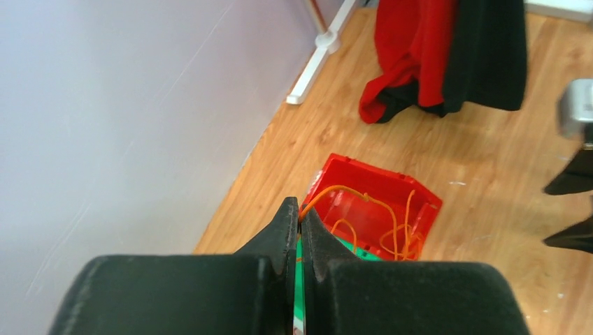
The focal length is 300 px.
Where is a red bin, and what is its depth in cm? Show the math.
Pixel: (382, 172)
Endpoints: (316, 177), (428, 233)
Span in pixels = √((428 − 316)² + (233 − 177)²) = 125 px
Real span ≈ 18.3 cm
Distance = focal length × real span / span in pixels = 300 × 18.3 / 125 = 43.9 cm
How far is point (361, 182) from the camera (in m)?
0.506
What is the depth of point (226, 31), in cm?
53.7
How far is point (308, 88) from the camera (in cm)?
68.5
